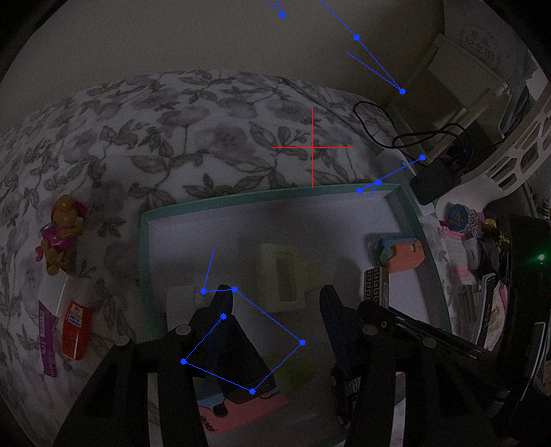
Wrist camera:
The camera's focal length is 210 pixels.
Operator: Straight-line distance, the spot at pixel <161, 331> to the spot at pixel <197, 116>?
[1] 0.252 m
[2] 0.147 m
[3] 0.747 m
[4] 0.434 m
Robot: 1
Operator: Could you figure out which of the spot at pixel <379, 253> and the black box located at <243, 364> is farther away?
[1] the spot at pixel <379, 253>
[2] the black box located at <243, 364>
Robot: 1
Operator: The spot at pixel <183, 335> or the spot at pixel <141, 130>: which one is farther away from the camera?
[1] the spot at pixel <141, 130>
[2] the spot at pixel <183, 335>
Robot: 1
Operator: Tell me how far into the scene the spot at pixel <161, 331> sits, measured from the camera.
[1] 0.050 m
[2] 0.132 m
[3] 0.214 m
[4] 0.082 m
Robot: 2
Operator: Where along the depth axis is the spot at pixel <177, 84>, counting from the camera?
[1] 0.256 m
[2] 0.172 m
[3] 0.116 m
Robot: 1
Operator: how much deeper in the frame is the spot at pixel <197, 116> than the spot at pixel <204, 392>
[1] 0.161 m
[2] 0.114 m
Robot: 2
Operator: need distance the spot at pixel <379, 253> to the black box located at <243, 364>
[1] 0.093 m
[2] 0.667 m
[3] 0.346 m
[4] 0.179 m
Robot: 4
